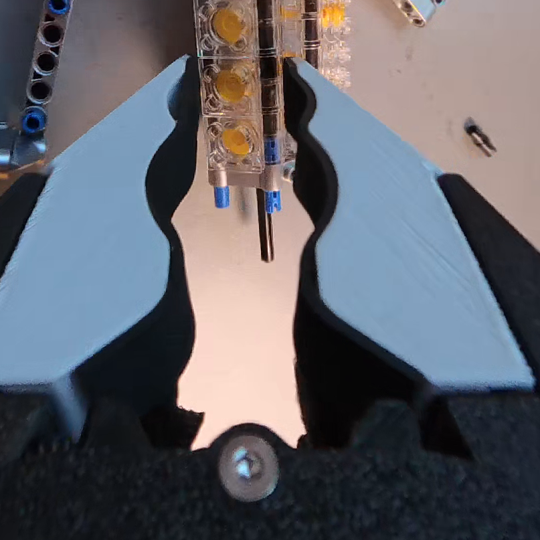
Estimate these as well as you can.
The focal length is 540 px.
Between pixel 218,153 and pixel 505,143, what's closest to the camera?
pixel 218,153
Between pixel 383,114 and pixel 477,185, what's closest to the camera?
pixel 383,114
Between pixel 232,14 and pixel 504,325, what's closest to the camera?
pixel 504,325
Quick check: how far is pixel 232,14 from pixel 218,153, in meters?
roughly 0.039 m
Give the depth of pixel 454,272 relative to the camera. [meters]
roughly 0.081 m
